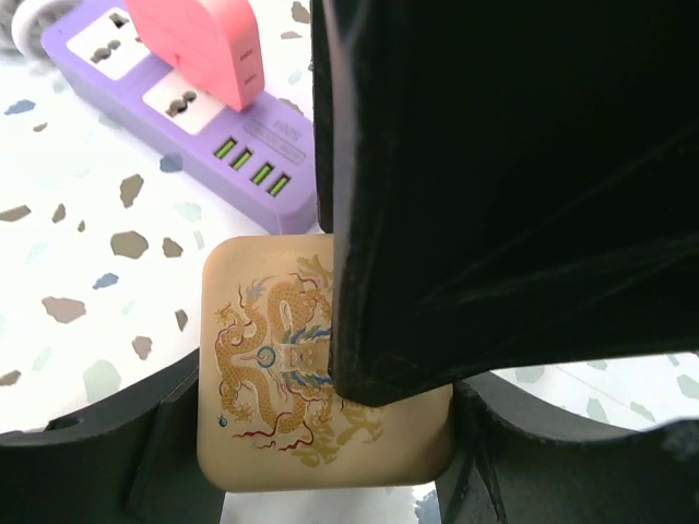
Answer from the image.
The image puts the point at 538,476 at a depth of 5 centimeters.
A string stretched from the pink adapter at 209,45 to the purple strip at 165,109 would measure 5 centimeters.
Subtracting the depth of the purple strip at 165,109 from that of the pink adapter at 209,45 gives -3 centimeters.
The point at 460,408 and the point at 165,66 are 21 centimeters apart.
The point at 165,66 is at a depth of 21 centimeters.
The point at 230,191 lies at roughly 20 centimeters from the camera.
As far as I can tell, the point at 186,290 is 20 centimeters from the camera.
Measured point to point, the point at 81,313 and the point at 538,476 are 21 centimeters apart.
